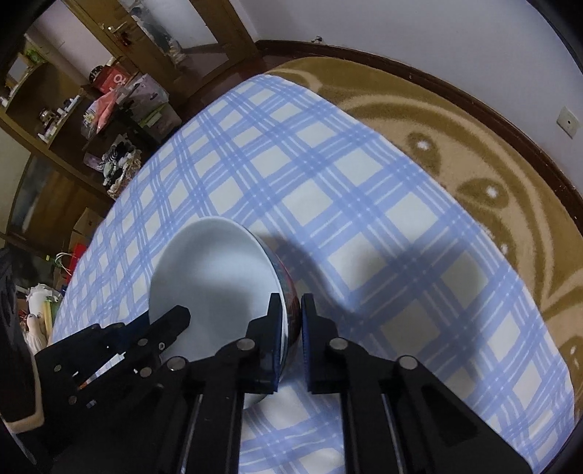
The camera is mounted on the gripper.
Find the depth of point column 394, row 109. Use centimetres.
about 18.6 centimetres
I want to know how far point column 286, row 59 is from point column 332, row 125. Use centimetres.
about 158.0 centimetres
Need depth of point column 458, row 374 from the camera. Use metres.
about 0.091 metres
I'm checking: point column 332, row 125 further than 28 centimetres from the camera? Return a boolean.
false
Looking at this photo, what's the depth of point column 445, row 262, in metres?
about 0.121 metres
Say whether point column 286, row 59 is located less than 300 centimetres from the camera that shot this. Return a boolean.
true
